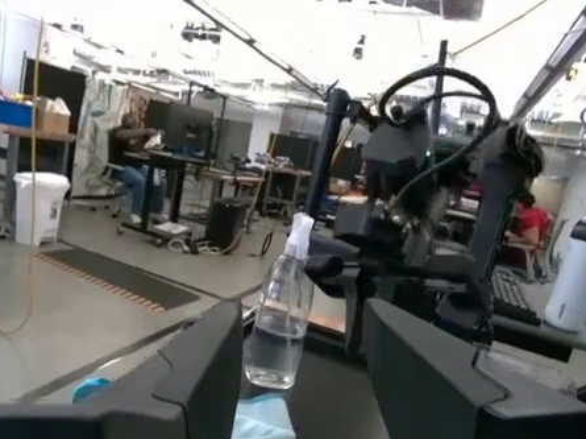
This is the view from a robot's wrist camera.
From where this photo was taken, how far away is the spray bottle, in mm?
Answer: Close to 599 mm.
How long do you think the spray bottle is, in mm?
Answer: around 253 mm
Set the gripper width for the spray bottle: how wide is it, in mm?
Answer: It measures about 74 mm.
